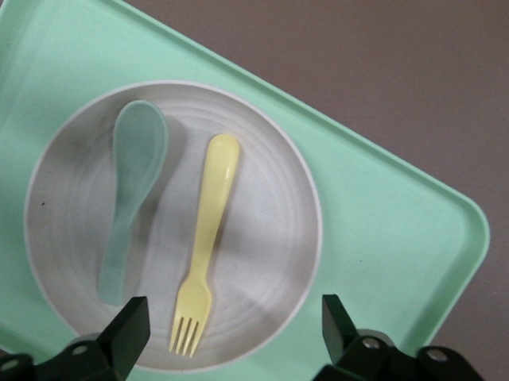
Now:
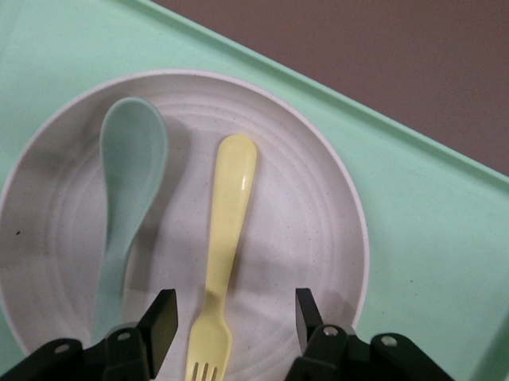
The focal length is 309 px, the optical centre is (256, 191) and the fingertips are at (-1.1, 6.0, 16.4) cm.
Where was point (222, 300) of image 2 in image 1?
[205, 268]
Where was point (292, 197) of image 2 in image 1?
[266, 187]
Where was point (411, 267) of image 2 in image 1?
[361, 249]
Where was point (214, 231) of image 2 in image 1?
[201, 211]
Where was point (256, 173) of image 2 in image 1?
[238, 166]
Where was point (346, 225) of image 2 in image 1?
[307, 212]
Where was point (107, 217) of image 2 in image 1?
[116, 195]
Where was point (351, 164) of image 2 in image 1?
[315, 163]
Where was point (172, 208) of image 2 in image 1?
[168, 190]
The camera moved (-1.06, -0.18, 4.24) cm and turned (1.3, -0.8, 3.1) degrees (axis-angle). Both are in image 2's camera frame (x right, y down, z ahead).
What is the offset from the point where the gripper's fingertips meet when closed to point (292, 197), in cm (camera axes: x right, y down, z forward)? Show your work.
In image 1: (266, 187)
Lens distortion: small
Without the rotation = (266, 187) rotated by (-1.3, 0.8, -3.1) degrees = (270, 193)
Parallax in x = 270 - 292 = -22 px
Pixels from centre = 270 - 256 = 14 px
Depth = (focal length * move right - pixels from centre * move ahead) / parallax = (309 * (-1.06) - 14 * 4.24) / (-22) = (-327.54 - 59.36) / (-22) = -386.9 / (-22) = 17.6 cm
Right of the camera = (x - centre x) * depth / focal length = (292 - 256) * 17.6 / 309 = 2.1 cm
Down from the camera = (y - centre y) * depth / focal length = (197 - 191) * 17.6 / 309 = 0.3 cm
Offset = (right, down, depth) - fingertips = (2.1, 0.3, 17.6) - (-1.1, 6.0, 16.4) = (3.2, -5.7, 1.2) cm
Between the fingers? no
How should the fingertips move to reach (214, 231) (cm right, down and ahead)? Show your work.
In image 1: (201, 211)
Lens distortion: small
Without the rotation = (201, 211) rotated by (-1.3, 0.8, -3.1) degrees = (207, 221)
Parallax in y = 221 - 231 = -10 px
Pixels from centre = 221 - 191 = 30 px
Depth = (focal length * move down - pixels from centre * move ahead) / parallax = (309 * (-0.18) - 30 * 4.24) / (-10) = (-55.62 - 127.2) / (-10) = -182.82 / (-10) = 18.3 cm
Right of the camera = (x - centre x) * depth / focal length = (214 - 256) * 18.3 / 309 = -2.5 cm
Down from the camera = (y - centre y) * depth / focal length = (231 - 191) * 18.3 / 309 = 2.4 cm
Offset = (right, down, depth) - fingertips = (-2.5, 2.4, 18.3) - (-1.1, 6.0, 16.4) = (-1.4, -3.6, 1.9) cm
Between the fingers? no
